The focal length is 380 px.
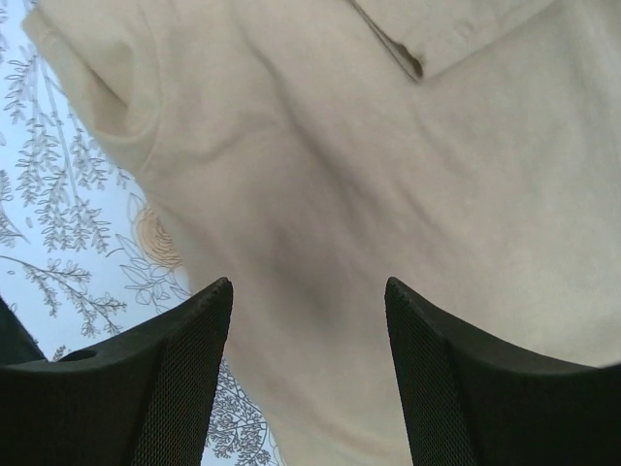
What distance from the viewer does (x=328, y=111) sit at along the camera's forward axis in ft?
0.58

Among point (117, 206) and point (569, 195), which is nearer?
point (569, 195)

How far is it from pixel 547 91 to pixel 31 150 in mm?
258

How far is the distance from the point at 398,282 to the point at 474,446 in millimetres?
74

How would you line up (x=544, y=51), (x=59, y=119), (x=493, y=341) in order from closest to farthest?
(x=493, y=341)
(x=544, y=51)
(x=59, y=119)

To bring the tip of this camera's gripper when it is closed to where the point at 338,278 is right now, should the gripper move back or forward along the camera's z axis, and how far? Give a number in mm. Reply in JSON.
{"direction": "forward", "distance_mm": 42}

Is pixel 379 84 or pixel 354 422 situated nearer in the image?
pixel 379 84

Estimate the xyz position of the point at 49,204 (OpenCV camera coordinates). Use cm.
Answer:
(-14.4, -1.8, 20.8)

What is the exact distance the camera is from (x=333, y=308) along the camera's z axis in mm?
195

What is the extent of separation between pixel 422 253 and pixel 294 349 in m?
0.08

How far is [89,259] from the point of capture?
21.0 centimetres

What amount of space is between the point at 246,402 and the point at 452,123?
18.0 cm

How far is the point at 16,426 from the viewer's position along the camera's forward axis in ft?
0.15

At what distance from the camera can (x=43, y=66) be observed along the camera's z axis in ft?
0.64

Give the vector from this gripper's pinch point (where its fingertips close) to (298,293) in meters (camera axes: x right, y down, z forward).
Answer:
(-0.005, 0.010, 0.047)

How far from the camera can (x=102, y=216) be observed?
0.20 meters

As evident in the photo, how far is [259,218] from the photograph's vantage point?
0.627 ft

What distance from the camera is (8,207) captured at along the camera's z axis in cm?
21.1

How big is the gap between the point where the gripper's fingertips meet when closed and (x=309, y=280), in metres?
0.04

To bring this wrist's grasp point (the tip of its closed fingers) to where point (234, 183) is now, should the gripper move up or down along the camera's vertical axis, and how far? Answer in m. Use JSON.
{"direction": "up", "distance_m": 0.046}

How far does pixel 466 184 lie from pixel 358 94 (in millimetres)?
65

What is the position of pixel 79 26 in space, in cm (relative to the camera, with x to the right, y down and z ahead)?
(-9.8, -8.9, 16.0)

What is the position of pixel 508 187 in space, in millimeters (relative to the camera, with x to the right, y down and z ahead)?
(91, -23, 174)

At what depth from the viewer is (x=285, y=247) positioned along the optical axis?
7.56 inches

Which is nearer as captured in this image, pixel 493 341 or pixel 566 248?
pixel 493 341

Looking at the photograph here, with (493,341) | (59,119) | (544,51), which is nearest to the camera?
(493,341)

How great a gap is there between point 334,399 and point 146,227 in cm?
13.6
